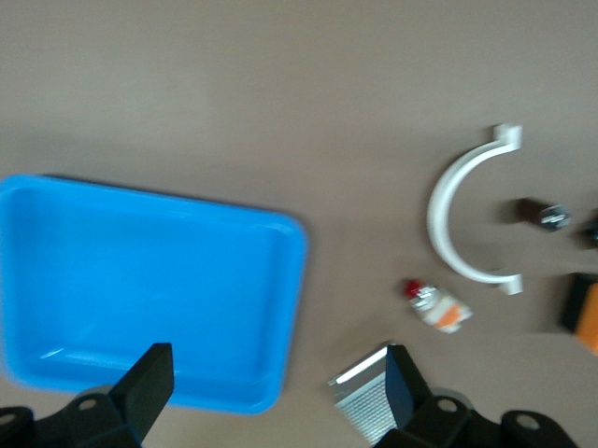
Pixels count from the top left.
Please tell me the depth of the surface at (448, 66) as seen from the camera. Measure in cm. 37.8
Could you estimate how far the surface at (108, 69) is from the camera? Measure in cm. 36.6
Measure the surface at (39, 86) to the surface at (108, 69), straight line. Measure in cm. 7.4
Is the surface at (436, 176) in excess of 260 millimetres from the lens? yes
